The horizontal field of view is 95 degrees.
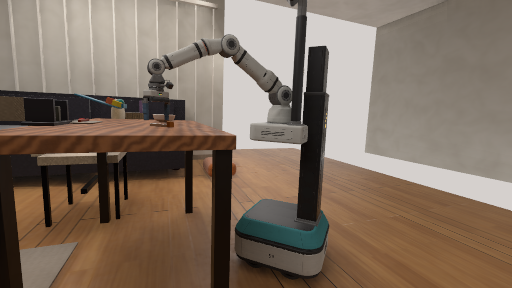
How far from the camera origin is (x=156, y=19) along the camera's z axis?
3.73 meters

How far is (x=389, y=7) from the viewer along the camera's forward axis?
14.899ft

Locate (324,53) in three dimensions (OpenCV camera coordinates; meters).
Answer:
(0.349, -0.461, 1.197)

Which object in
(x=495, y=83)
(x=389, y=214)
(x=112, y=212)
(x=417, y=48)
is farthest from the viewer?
(x=417, y=48)

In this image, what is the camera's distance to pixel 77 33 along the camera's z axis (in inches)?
136.36

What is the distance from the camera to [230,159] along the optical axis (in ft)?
2.70

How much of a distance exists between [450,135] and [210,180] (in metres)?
4.24

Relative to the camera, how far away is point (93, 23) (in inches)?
138.47

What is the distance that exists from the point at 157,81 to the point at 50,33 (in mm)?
3642

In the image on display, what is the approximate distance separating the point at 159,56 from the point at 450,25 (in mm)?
5079

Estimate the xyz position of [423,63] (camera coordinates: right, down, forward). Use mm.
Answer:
(3268, -1570, 4583)

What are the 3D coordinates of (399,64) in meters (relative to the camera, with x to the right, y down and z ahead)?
(3.084, -1.708, 5.048)

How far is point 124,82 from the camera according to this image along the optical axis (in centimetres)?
376.2

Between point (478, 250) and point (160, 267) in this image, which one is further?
point (478, 250)

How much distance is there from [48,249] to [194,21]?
12.406ft

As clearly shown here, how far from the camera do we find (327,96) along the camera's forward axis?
50.29 inches

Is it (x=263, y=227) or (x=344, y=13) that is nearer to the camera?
(x=263, y=227)

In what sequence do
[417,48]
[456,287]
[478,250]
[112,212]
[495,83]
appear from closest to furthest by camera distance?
[456,287] < [478,250] < [112,212] < [495,83] < [417,48]

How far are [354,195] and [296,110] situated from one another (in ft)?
6.13

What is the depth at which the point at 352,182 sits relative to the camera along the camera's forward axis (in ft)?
10.36

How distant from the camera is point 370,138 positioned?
5.78 m

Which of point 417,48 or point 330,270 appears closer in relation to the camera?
point 330,270

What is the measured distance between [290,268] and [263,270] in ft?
0.58
